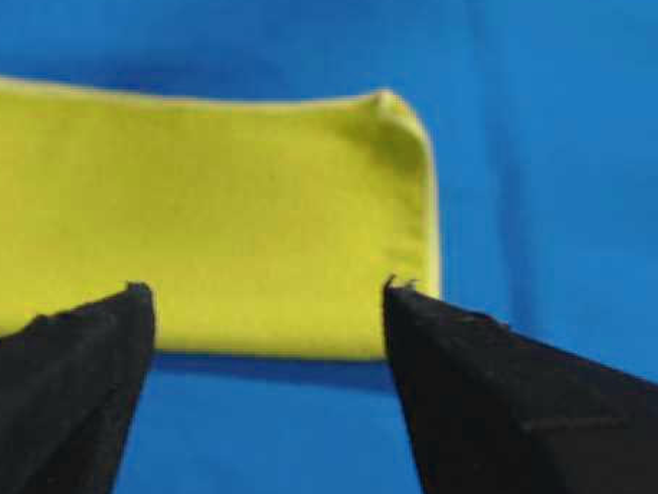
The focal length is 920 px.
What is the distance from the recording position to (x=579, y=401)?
0.298ft

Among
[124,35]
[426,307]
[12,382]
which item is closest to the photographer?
[12,382]

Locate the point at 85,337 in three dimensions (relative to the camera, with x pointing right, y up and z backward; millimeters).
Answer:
(-30, -11, -112)

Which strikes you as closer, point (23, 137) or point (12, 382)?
point (12, 382)

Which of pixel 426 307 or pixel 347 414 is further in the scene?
pixel 347 414

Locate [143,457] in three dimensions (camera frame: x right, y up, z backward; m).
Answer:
(-0.071, -0.081, -0.347)

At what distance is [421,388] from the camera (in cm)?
13.1

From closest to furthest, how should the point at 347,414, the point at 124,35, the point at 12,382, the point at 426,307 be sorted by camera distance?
the point at 12,382, the point at 426,307, the point at 347,414, the point at 124,35

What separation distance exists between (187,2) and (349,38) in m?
0.092

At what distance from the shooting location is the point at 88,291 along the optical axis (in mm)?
382

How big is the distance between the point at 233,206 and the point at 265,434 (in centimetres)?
10.8

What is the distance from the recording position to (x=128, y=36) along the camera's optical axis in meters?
0.483

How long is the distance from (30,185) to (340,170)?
0.143 metres

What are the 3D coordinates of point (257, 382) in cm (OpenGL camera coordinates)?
(-2.9, -5.5, -36.9)

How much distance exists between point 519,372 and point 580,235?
326mm

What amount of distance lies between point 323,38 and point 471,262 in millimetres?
158

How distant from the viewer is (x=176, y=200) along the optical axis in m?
0.412

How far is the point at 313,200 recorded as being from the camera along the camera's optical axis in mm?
416

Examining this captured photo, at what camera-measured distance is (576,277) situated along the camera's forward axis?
400 millimetres

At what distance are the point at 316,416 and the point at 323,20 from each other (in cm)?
23.2

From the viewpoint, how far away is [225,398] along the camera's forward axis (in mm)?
364

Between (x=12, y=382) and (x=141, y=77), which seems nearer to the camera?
(x=12, y=382)

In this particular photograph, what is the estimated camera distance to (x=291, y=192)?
1.373ft
